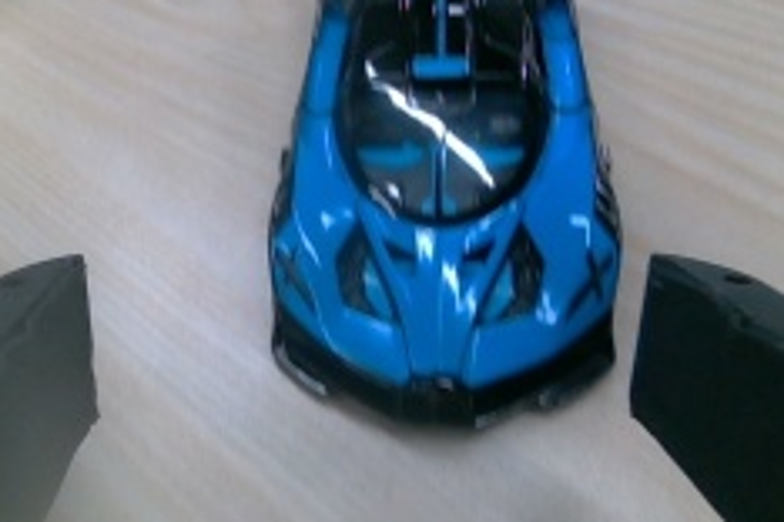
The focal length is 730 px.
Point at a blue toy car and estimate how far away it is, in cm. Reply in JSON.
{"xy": [447, 168], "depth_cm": 14.2}
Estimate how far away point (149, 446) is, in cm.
14.5
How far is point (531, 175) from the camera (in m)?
0.139
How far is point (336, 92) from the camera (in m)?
0.156
